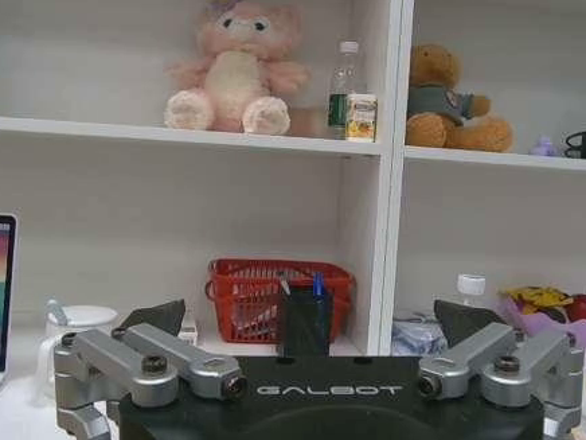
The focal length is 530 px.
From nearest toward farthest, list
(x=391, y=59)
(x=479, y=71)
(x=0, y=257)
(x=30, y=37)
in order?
(x=0, y=257) < (x=391, y=59) < (x=30, y=37) < (x=479, y=71)

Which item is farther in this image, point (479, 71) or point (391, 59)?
point (479, 71)

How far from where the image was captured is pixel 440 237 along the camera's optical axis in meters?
1.11

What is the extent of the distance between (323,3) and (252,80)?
267 millimetres

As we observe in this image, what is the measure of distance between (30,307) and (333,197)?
61.8 cm

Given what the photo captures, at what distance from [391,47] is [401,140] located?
0.15 m

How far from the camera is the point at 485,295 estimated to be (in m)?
1.14

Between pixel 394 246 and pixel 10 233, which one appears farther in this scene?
pixel 394 246

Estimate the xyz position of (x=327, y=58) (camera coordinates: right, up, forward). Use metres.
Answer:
(0.068, 0.322, 1.032)

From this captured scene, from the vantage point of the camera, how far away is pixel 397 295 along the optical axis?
111.0 cm

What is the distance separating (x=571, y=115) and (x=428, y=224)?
0.40 meters

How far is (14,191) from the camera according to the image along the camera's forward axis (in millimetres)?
964

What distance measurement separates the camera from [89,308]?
0.70 meters

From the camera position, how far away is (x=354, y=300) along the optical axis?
3.065 ft

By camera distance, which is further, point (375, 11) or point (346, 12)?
point (346, 12)

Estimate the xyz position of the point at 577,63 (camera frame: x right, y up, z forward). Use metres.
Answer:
(0.618, 0.340, 1.127)

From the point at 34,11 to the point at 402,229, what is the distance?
2.713 ft

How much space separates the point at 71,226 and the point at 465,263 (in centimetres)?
80.0

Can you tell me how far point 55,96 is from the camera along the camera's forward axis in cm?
95.9

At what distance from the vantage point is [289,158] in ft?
3.42

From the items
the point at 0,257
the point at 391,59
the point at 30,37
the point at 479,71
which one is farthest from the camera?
the point at 479,71

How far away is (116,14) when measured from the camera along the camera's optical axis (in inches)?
37.82

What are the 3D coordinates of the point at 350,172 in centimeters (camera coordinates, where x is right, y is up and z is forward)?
(10.8, 9.0, 100.0)
